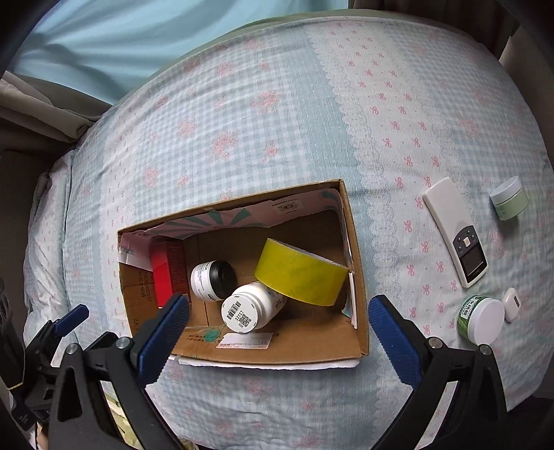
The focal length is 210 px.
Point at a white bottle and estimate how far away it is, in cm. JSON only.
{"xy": [251, 306], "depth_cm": 18.9}
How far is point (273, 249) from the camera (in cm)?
20.4
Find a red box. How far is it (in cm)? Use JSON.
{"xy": [163, 280], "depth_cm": 28.8}
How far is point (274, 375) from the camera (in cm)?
27.5
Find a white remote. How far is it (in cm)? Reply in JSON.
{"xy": [454, 232], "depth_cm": 21.6}
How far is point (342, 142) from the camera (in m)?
0.272
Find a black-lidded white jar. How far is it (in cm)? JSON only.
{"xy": [211, 279], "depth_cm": 25.3}
